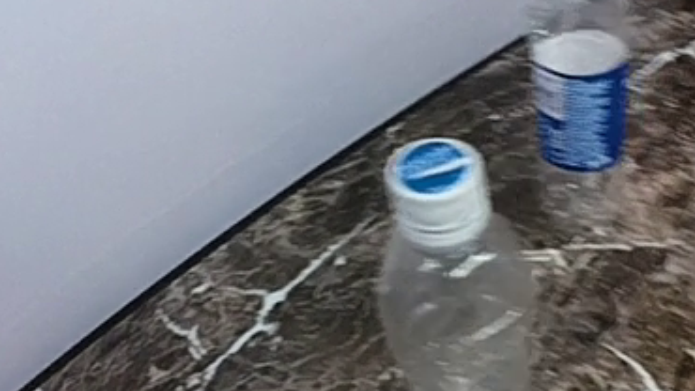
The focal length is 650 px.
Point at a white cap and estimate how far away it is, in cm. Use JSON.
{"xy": [438, 187], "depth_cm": 20.4}
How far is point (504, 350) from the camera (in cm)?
26.3
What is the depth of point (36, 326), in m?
0.45
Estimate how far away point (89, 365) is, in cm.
44.9
